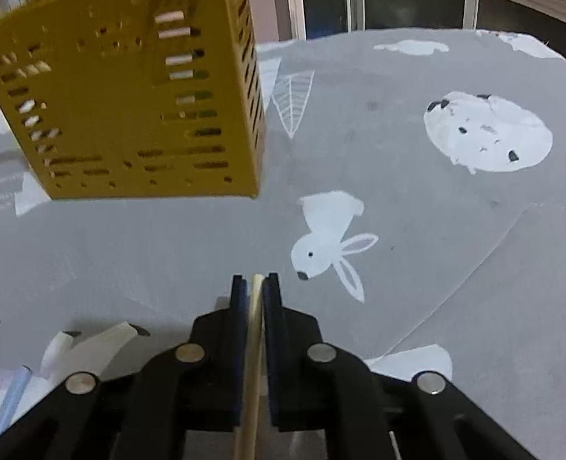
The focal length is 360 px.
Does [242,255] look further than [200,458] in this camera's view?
Yes

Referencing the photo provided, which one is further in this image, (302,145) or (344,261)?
(302,145)

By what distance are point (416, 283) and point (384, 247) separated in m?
0.025

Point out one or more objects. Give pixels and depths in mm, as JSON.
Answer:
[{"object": "bench", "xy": [512, 275], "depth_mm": 149}]

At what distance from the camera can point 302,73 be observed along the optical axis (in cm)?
27.7

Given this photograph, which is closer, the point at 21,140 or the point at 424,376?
the point at 424,376

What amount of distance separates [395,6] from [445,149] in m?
1.246

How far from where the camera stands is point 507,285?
0.477 ft

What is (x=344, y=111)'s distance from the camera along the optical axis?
24.1cm

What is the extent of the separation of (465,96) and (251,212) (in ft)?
0.656

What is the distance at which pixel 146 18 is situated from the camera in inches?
4.90

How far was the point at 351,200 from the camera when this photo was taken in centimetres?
18.8

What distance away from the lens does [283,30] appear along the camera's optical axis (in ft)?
3.901

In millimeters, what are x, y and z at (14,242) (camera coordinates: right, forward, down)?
(-175, 186, 13)

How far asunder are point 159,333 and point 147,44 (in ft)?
0.423

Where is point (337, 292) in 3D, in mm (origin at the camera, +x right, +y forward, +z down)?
(24, 155, 28)

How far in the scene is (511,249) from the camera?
0.158 m

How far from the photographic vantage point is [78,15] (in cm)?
11.9
